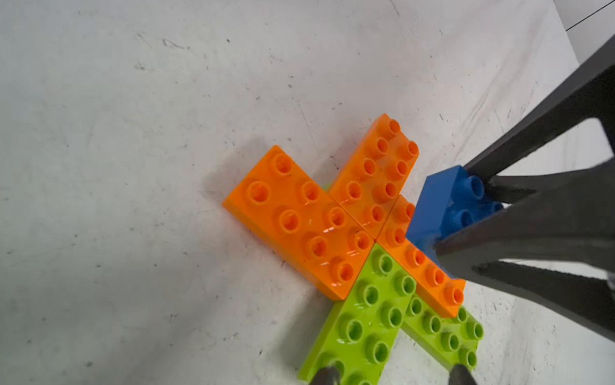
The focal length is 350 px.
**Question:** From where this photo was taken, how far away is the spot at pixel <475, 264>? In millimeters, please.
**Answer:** 114 millimeters

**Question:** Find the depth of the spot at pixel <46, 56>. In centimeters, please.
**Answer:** 14 centimeters

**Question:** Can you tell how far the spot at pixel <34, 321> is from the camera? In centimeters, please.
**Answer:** 12 centimeters

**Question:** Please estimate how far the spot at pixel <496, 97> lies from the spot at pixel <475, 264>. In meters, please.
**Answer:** 0.24 meters

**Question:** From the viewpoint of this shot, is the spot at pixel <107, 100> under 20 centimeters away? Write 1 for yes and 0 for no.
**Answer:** 1

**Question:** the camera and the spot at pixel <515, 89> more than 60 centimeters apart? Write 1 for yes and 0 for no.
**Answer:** 0

